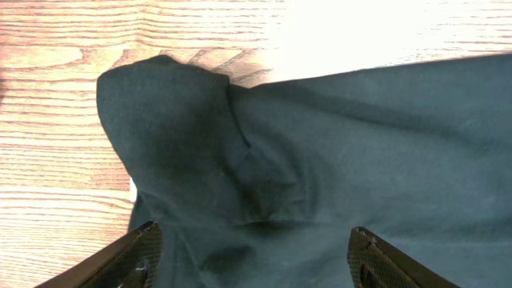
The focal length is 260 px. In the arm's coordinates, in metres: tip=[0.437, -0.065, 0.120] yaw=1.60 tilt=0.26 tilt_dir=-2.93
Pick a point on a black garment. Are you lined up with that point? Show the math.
Black garment: at (274, 164)
Going straight down, the gripper lands at: (263, 157)
Error right in the picture ~ 0.010 m
Error up in the picture ~ -0.005 m
Picture right, in the arm's axes = (cos(yaw), sin(yaw)) = (cos(1.60), sin(1.60)) = (-0.029, 1.000)
Picture up, in the arm's axes = (-sin(yaw), cos(yaw)) = (-1.000, -0.029)
Move = error right * picture right + error up * picture up = 0.010 * (-0.029, 1.000) + (-0.005) * (-1.000, -0.029) = (0.005, 0.010) m
New position = tip + move = (0.437, -0.065) + (0.005, 0.010) = (0.442, -0.055) m
Length of the move = sqrt(0.005**2 + 0.010**2) = 0.011 m
Lined up (within 0.02 m)? 0.011 < 0.02, so yes
